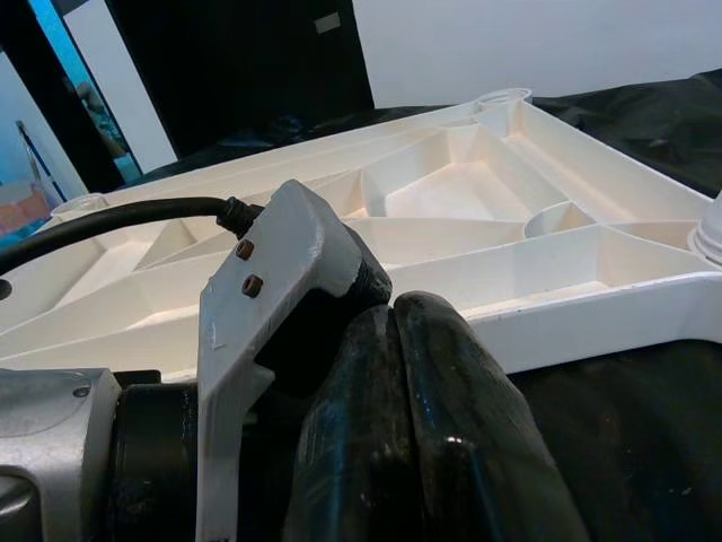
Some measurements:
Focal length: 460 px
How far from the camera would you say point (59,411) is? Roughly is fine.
10cm
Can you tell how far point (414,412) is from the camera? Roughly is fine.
6cm
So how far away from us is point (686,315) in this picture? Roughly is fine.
15cm
